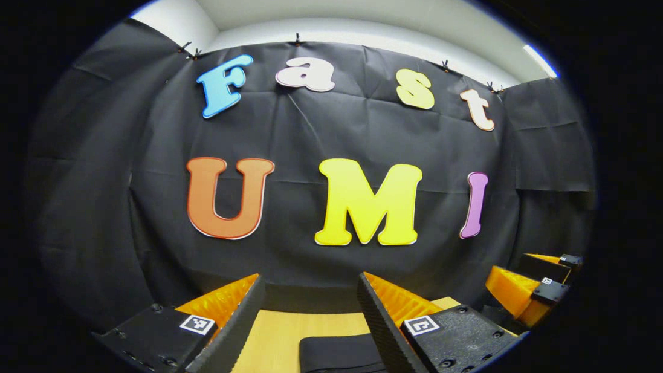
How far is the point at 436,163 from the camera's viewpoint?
597mm

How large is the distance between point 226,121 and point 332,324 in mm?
892

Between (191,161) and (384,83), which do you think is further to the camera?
(384,83)

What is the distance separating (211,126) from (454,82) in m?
1.086

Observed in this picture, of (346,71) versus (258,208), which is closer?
(258,208)

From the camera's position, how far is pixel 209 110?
1.790 feet

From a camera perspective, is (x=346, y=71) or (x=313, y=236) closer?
(x=313, y=236)

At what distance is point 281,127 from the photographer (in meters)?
0.580

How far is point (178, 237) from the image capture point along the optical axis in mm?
482

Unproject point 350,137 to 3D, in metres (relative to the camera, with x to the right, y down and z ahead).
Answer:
(0.062, -0.176, 0.592)

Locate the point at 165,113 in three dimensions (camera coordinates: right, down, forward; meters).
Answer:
(-0.643, -0.350, 0.504)

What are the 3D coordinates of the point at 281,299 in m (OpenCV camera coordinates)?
(-0.157, 0.419, 0.518)

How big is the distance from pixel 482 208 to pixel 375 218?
0.480m

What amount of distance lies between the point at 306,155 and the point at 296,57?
503mm

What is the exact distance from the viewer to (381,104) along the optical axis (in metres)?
0.622

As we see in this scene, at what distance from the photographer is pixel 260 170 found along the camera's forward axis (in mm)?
557

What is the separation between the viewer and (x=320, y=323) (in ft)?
1.729

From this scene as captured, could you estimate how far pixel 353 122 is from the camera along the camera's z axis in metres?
0.601

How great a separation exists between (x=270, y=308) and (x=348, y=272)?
0.320 metres

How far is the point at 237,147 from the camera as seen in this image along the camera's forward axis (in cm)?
55.7

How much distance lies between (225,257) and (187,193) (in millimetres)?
273
